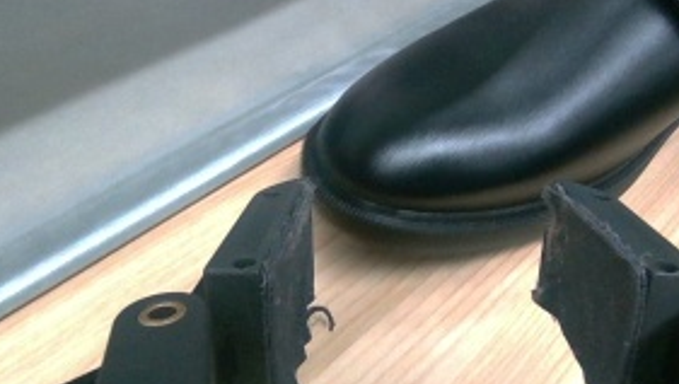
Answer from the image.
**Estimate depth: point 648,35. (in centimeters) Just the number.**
17.6

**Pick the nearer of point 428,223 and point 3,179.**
point 428,223

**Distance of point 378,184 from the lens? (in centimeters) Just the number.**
16.9

